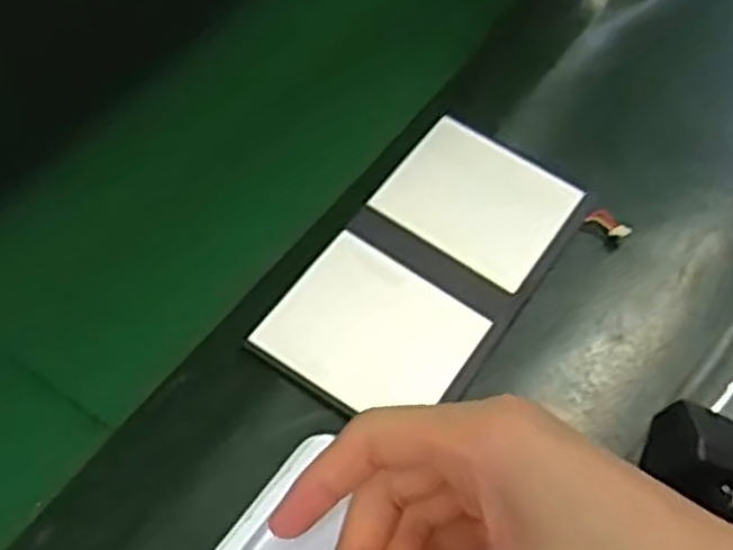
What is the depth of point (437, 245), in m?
0.398
